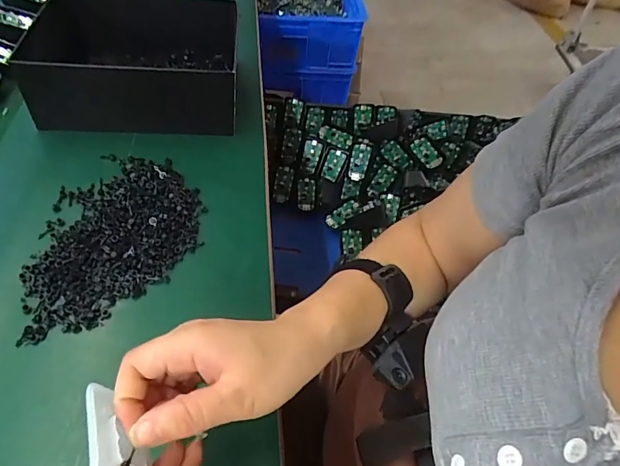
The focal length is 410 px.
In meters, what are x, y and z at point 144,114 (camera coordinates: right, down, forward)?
(-0.187, -0.133, 0.445)

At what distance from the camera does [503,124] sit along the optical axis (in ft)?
2.487

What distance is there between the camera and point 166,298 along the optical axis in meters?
0.357

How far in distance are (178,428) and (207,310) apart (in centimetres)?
15.9

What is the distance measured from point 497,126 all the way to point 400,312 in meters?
0.561

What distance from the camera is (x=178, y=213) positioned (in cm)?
39.8

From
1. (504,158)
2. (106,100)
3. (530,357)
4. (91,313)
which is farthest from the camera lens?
(106,100)

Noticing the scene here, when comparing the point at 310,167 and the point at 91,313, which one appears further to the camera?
the point at 310,167

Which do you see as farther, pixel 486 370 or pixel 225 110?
pixel 225 110

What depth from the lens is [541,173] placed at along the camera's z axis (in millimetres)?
249

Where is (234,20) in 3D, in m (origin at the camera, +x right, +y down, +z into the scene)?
(-0.100, -0.279, 0.525)

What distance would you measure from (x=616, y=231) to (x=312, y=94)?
3.204ft

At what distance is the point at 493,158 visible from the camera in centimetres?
29.0

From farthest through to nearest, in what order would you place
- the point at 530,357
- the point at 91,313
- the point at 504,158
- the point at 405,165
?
the point at 405,165 > the point at 91,313 > the point at 504,158 > the point at 530,357

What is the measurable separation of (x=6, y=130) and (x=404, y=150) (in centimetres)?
59.2

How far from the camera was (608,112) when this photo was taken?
0.212 m

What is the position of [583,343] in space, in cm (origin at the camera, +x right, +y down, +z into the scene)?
(12.2, 4.9, 20.0)

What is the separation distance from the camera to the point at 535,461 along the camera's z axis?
200 millimetres

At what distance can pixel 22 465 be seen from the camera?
0.262 meters

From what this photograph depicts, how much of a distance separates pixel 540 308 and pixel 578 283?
0.075ft

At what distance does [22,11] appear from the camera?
21.32 inches

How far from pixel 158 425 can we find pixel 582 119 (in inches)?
10.60
